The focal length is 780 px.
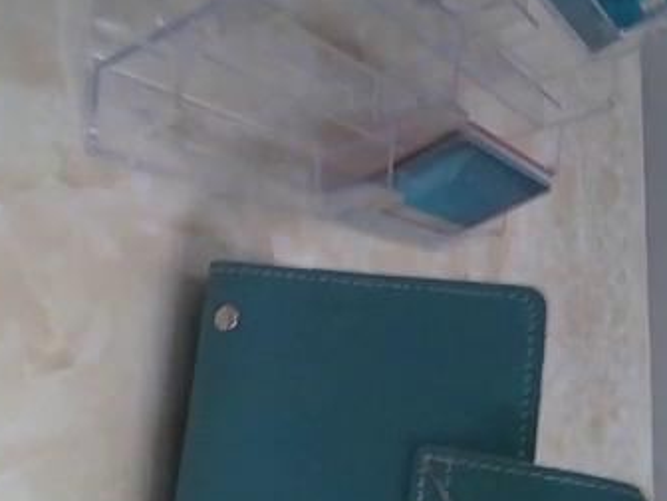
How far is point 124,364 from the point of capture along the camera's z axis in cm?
19.8

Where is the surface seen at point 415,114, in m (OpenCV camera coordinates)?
(0.026, -0.043, 0.257)

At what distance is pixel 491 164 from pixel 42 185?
0.160 meters

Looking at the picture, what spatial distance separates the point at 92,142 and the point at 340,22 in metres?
0.133

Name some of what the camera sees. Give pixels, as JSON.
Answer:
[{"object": "clear tray", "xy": [278, 50]}]

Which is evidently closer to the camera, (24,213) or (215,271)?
(24,213)

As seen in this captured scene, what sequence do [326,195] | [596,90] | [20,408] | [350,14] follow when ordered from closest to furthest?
[20,408]
[326,195]
[350,14]
[596,90]

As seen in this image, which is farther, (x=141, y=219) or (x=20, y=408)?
(x=141, y=219)

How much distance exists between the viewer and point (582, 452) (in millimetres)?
530

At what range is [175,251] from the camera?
8.50 inches

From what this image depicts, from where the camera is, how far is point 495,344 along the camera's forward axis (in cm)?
18.7

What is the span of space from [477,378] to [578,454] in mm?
372

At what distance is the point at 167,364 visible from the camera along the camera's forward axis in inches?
8.33

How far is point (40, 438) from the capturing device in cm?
17.5

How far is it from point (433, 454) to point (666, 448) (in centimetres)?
66.1

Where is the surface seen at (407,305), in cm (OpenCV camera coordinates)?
(1.8, 1.4, 19.5)

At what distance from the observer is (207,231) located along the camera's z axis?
0.748 ft

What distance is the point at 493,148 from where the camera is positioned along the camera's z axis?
27.1 centimetres
